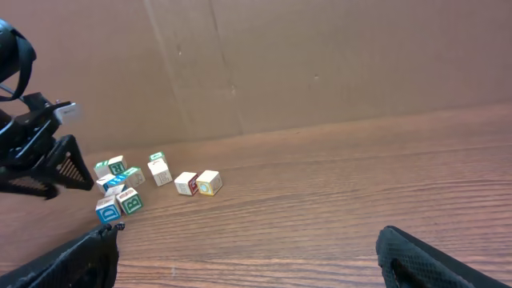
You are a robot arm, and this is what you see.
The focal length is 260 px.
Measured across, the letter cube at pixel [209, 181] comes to 5 centimeters.
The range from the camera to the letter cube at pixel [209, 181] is 43 centimeters.
